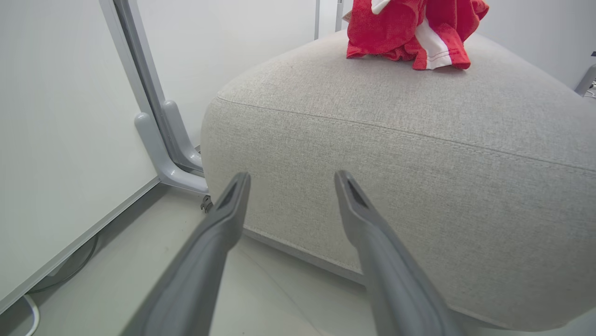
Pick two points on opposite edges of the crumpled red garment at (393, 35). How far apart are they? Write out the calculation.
True size ≈ 16.3 cm
Opposite edges: (348, 35), (470, 35)
Size in the image = 470 - 348 = 122 px
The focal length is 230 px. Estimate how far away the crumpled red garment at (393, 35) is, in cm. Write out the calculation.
Depth = focal length * true size / size in the image = 230 * 16.3 / 122 = 30.7 cm
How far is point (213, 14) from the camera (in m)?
0.62
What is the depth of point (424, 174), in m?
0.22
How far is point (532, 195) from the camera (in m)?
0.19
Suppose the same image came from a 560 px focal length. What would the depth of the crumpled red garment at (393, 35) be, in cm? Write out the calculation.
Depth = focal length * true size / size in the image = 560 * 16.3 / 122 = 74.8 cm
